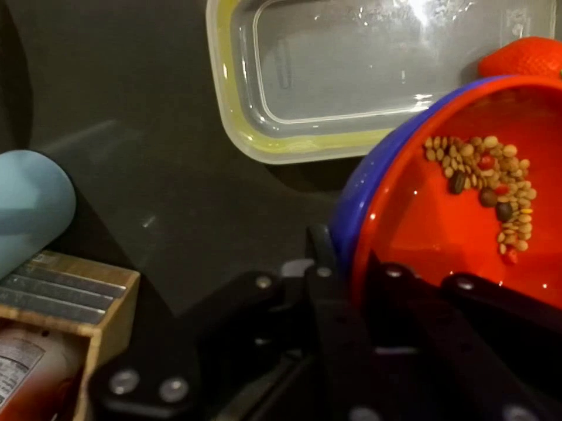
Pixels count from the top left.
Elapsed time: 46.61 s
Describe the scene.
A robot gripper is at a red bowl and a blue bowl above a dark surface, with seeds or beans in the red one. A clear container with a yellow-green rim sits at the top. On the left are a light blue object and a wooden box with something inside.
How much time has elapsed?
The elapsed time is 46.61 s.
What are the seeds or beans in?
The red bowl
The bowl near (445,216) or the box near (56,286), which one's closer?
The bowl.
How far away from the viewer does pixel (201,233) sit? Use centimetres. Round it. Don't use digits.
Thirty-three centimetres.
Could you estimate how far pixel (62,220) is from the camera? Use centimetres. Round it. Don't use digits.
Thirty-one centimetres.
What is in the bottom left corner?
A wooden box
